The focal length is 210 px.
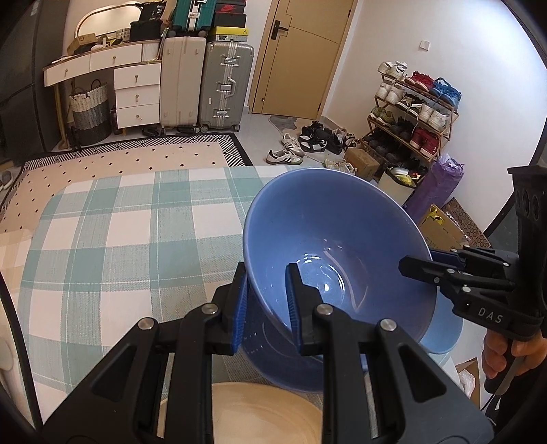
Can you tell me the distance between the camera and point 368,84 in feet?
6.903

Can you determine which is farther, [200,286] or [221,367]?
[200,286]

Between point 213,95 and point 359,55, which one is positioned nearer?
point 213,95

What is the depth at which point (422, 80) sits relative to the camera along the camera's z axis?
1.196 meters

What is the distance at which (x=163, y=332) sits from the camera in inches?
2.73

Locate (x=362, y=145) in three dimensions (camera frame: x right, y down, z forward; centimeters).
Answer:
(104.6, -77.6, 208.9)

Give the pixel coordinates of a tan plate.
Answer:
(260, 410)

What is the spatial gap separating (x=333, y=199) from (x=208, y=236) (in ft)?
0.866

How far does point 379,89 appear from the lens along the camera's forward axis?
1.580m

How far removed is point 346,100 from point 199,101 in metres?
2.022

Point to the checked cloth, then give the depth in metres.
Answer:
(113, 222), 0.361 metres

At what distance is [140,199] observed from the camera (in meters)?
0.425

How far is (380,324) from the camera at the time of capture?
6.7 centimetres

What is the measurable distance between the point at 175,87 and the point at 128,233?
67.54 inches

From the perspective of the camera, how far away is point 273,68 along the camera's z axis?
7.183 ft

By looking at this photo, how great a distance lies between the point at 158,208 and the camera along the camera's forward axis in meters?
0.422

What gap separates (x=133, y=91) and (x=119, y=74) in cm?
22.7

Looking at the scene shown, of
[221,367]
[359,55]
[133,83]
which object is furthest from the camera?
[359,55]

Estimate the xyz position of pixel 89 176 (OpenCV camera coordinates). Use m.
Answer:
(-1.454, -0.319, 1.227)
